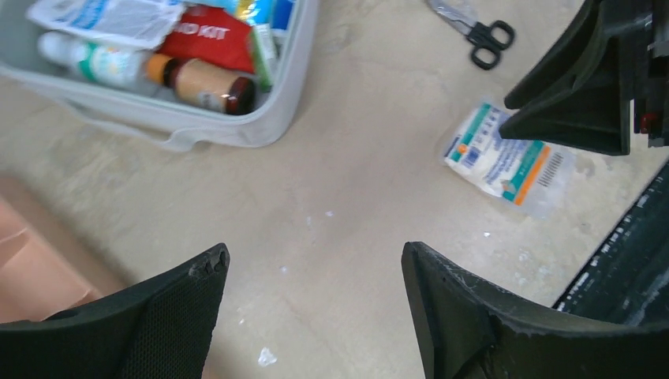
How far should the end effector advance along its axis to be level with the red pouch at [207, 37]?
The approach-axis offset between the TCP and the red pouch at [207, 37] is 0.267 meters.

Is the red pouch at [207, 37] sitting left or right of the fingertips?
To bring the tool in line with the red pouch at [207, 37], nudge it left.

